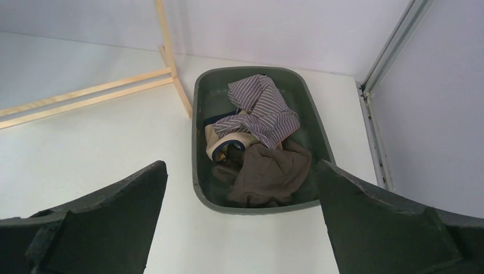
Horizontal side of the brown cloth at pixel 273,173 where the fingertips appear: left
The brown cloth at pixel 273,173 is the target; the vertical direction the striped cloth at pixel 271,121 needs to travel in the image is down.
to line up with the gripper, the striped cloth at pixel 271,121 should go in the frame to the left.
